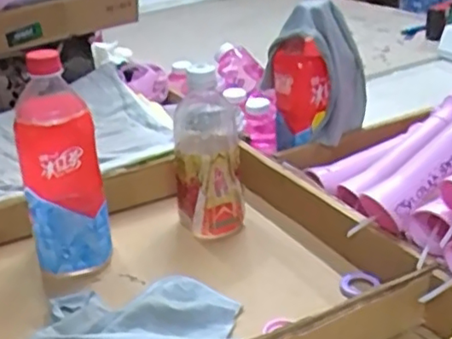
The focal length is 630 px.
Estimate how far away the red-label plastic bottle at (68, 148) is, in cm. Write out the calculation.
Endpoints: (40, 48), (76, 275)
True span: about 22.3 cm
Span in pixels = sqrt((76 - 40)^2 + (275 - 48)^2) = 230 px
Distance from the camera = focal length * true span / span in pixels = 630 * 22.3 / 230 = 61.1 cm
